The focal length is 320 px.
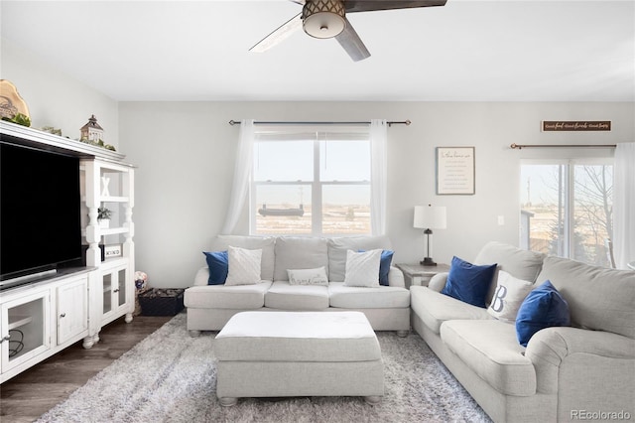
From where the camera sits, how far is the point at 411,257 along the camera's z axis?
411 centimetres

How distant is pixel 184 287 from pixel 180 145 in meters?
1.83

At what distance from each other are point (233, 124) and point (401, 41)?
2.29m

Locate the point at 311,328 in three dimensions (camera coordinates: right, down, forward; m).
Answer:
(-0.04, 0.80, 2.18)

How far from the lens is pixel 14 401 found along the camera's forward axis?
2027 mm

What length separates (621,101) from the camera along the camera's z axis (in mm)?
4043

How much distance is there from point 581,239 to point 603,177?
2.77ft

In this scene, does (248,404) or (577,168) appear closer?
(248,404)

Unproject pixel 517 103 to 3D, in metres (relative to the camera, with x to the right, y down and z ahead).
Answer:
(2.56, -1.38, 4.07)

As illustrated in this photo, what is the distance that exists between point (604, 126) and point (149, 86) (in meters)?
5.59

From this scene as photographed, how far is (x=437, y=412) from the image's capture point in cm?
191

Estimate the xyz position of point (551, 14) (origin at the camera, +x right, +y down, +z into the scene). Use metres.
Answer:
(1.65, -1.39, 2.23)

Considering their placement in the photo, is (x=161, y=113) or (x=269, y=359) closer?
(x=269, y=359)

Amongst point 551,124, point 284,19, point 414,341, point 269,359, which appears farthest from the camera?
point 551,124

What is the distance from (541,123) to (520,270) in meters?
2.57

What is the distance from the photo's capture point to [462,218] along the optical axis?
4.11m

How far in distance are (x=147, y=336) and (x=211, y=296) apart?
0.73 meters

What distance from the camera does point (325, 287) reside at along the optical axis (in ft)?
11.0

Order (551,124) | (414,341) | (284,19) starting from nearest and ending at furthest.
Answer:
1. (284,19)
2. (414,341)
3. (551,124)

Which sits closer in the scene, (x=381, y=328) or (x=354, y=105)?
(x=381, y=328)

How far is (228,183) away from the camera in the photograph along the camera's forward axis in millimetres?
4086

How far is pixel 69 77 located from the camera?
10.8 feet

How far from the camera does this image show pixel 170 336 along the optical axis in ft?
10.1
